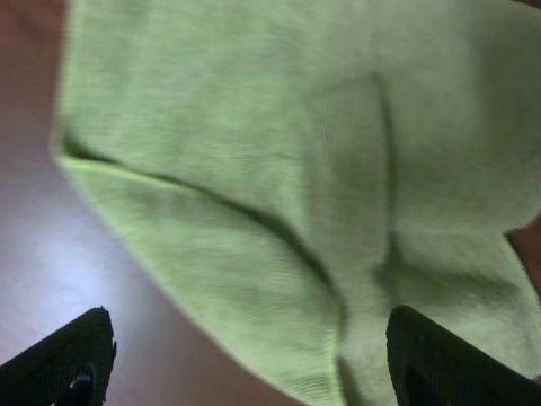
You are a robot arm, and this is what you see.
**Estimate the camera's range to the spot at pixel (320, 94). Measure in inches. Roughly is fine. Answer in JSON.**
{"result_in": 8}

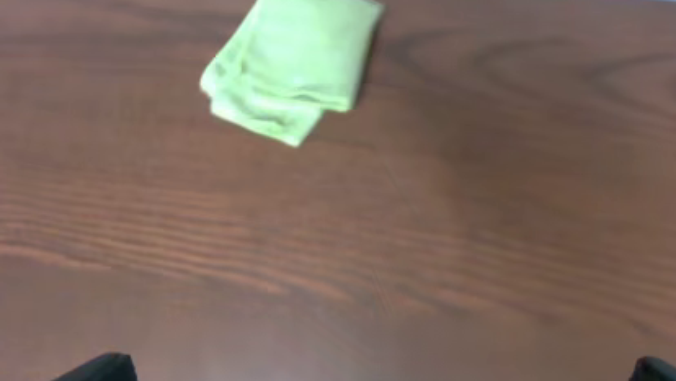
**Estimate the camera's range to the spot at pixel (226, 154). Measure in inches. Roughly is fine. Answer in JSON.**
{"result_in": 21}

